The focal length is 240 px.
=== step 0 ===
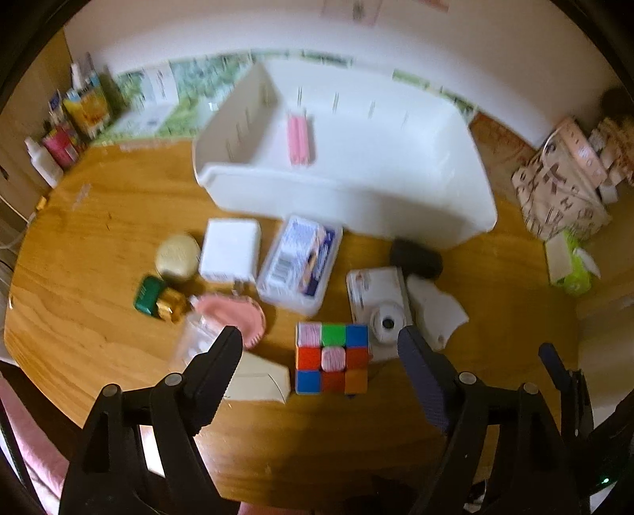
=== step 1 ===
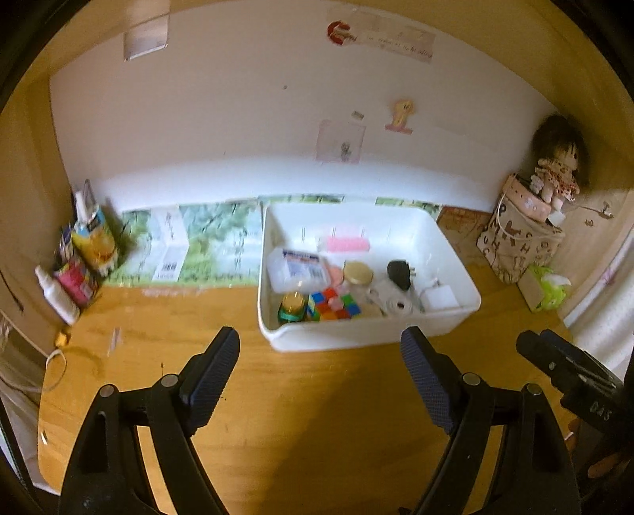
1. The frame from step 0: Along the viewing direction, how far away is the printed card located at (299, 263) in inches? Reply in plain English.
The printed card located at (299, 263) has a depth from the camera of 8.4 inches.
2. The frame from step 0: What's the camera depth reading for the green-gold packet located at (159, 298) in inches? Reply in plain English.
Seen from the camera, the green-gold packet located at (159, 298) lies at a depth of 7.3 inches.
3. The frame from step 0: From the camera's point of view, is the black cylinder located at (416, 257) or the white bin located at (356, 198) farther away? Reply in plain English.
Ranking the white bin located at (356, 198) and the black cylinder located at (416, 257) by depth, the farther comes out as the black cylinder.
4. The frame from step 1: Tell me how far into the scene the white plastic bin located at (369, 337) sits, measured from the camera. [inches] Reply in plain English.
The photo places the white plastic bin located at (369, 337) at a depth of 12.0 inches.
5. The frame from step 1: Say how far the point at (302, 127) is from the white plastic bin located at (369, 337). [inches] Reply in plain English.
In the real scene, the point at (302, 127) and the white plastic bin located at (369, 337) are separated by 12.4 inches, point to point.
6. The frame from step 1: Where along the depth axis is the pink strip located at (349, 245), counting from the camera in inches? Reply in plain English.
Looking through the camera, the pink strip located at (349, 245) is about 18.2 inches away.
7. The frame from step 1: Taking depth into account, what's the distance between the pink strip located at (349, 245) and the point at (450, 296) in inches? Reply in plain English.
The real-world distance between the pink strip located at (349, 245) and the point at (450, 296) is approximately 8.3 inches.
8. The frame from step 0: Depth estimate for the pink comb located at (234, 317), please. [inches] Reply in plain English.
Looking through the camera, the pink comb located at (234, 317) is about 8.2 inches away.
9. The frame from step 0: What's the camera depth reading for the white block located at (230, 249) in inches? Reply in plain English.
The camera sees the white block located at (230, 249) at a depth of 8.4 inches.
